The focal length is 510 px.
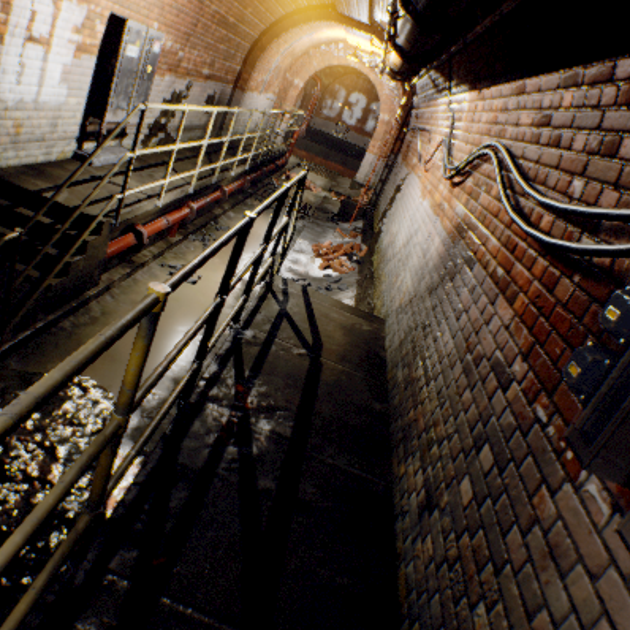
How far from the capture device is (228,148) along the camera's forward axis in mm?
12311

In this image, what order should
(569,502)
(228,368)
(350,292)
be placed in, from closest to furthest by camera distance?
(569,502)
(228,368)
(350,292)

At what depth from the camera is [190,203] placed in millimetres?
8257

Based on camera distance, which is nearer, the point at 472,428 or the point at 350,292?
the point at 472,428

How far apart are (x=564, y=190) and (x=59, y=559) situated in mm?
2495

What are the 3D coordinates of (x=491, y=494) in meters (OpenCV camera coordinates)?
(0.67, 0.69, 2.05)

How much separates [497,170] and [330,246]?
737 centimetres

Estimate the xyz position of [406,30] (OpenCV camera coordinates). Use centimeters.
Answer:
(71, -226, 397)

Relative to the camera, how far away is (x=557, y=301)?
2070 millimetres

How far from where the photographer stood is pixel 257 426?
321 cm

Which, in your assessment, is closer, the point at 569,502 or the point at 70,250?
the point at 569,502

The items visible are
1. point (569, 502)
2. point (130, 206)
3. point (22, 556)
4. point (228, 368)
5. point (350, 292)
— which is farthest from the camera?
point (350, 292)

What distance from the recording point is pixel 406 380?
12.8 feet

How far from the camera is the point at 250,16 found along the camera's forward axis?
405 inches

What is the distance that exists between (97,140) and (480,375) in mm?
6131

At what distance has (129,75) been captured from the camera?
6.54m

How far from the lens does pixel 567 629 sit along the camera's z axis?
1411 mm

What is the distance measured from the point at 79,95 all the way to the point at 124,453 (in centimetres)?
477

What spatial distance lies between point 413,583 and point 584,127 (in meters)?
2.17

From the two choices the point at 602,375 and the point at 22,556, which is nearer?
the point at 602,375

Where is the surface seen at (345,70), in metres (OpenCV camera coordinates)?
(1.77, -14.78, 29.98)

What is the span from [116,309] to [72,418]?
2.02 m

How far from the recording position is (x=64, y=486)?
1413mm
